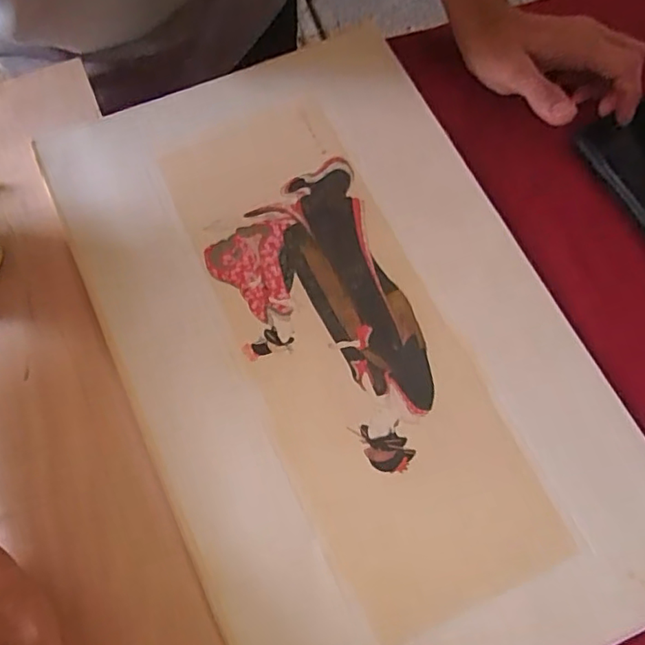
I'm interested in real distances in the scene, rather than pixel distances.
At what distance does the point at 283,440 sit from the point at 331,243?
157 mm

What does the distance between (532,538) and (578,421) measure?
0.089m

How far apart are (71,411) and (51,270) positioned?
10.9 cm

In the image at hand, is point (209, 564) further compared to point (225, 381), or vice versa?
point (225, 381)

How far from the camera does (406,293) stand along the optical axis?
412mm

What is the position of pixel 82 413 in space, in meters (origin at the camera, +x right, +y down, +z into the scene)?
(-0.170, 0.065, 0.354)

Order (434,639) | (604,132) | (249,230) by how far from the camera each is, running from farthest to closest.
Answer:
(604,132) > (249,230) > (434,639)

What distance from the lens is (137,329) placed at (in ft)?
1.223

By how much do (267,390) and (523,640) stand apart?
0.735 feet

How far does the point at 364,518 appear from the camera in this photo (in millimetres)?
346

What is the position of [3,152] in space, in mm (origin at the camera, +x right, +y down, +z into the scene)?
(-260, -135, 425)

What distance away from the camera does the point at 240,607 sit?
314mm

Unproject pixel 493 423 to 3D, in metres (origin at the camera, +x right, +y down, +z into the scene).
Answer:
(0.114, 0.072, 0.380)

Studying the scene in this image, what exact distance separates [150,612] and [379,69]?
451 millimetres

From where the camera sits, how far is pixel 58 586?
0.306 meters

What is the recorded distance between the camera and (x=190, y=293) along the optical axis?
39.1cm

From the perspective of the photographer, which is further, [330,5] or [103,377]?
[330,5]

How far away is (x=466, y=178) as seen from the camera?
1.491 feet

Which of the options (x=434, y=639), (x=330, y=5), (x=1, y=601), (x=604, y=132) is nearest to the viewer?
(x=1, y=601)

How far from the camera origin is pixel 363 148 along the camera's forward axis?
45.4 cm

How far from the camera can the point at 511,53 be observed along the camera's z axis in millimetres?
442

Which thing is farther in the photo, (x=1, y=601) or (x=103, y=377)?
(x=103, y=377)

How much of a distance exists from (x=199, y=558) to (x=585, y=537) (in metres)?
0.250
